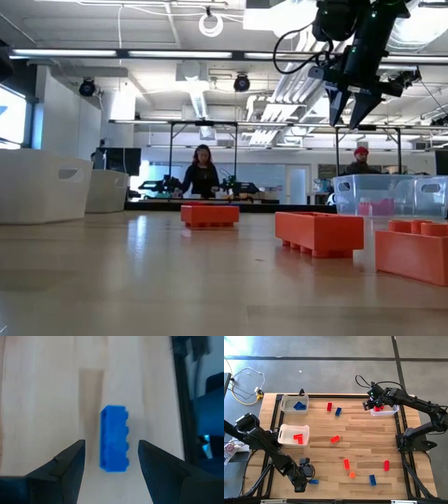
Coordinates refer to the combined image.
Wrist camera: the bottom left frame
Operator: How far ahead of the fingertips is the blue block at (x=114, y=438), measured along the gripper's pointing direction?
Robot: 3.6 centimeters.
